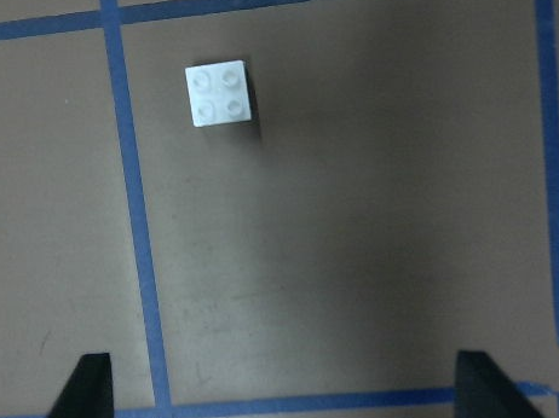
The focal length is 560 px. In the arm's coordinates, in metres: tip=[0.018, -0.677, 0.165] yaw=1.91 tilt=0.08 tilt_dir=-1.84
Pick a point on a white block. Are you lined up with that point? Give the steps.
White block: pixel (219, 98)
Where the gripper would land: (284, 233)
Error right in the image ≈ -0.034 m
Error up in the image ≈ 0.080 m
Image right, in the arm's axes = (cos(yaw), sin(yaw)) = (cos(1.91), sin(1.91)) = (-0.333, 0.943)
Image up, in the arm's axes = (-sin(yaw), cos(yaw)) = (-0.943, -0.333)
Move = error right × image right + error up × image up = -0.034 × (-0.333, 0.943) + 0.080 × (-0.943, -0.333) = (-0.064, -0.059) m
Target = tip + move = (0.018, -0.677) + (-0.064, -0.059) = (-0.046, -0.736) m
Distance to move = √((-0.064)² + (-0.059)²) = 0.087 m
Lined up (within 0.02 m)? 0.087 ≥ 0.02, so no
